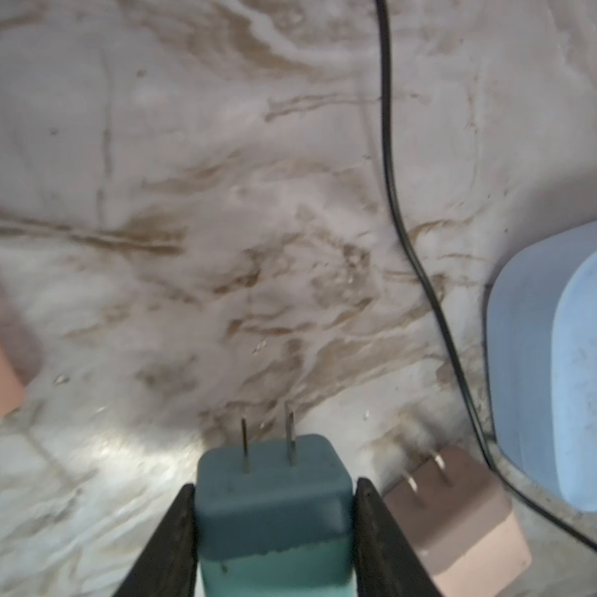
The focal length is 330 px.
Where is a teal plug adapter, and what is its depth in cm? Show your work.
Location: (275, 494)
Opposite edges: (194, 507), (352, 504)
Apparent size = sqrt((352 - 194)^2 + (507 - 504)^2) = 158 px
Real size: about 3.9 cm
Depth = focal length * real size / apparent size = 330 * 3.9 / 158 = 8.1 cm
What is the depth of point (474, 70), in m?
0.116
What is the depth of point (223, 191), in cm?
10.5
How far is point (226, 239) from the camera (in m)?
0.108
